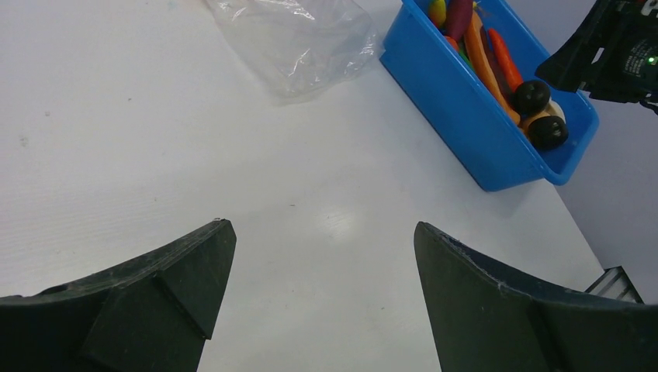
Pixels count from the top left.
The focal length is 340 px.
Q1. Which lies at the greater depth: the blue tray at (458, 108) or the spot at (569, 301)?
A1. The blue tray at (458, 108).

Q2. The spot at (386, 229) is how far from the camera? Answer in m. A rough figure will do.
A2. 0.47 m.

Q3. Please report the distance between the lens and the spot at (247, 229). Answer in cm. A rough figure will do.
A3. 38 cm.

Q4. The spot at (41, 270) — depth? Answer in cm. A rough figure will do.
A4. 29 cm.

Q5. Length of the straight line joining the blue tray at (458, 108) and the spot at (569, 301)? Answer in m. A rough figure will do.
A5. 0.53 m.

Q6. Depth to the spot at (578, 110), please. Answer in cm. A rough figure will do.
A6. 66 cm.

